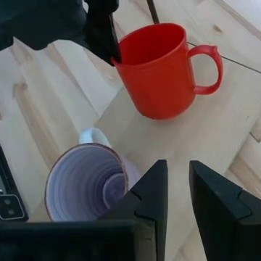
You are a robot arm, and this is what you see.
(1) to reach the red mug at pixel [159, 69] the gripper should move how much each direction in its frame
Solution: Left 0.014 m / up 0.029 m / forward 0.148 m.
